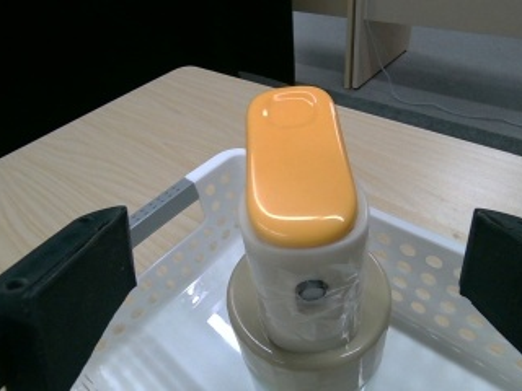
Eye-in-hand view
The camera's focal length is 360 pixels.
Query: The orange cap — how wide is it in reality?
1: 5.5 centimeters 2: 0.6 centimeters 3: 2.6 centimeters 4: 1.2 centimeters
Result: 3
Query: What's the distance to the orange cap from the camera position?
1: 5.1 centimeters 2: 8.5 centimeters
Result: 2
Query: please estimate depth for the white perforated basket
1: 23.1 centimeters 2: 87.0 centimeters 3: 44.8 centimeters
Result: 1
